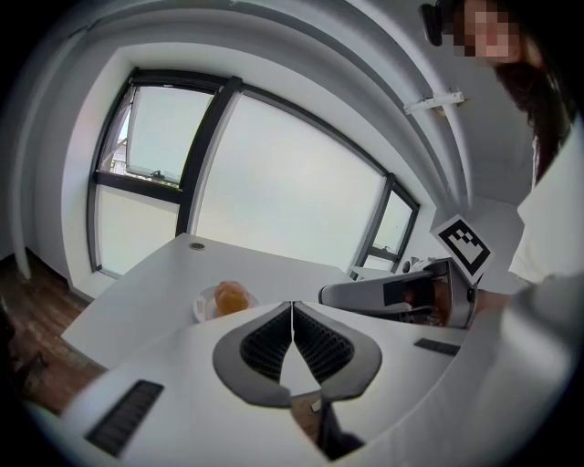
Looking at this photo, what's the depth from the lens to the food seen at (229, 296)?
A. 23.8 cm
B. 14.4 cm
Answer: A
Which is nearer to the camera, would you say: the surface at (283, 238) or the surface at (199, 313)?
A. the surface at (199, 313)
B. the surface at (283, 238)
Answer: A
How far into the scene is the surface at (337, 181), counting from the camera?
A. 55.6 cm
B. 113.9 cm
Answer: B
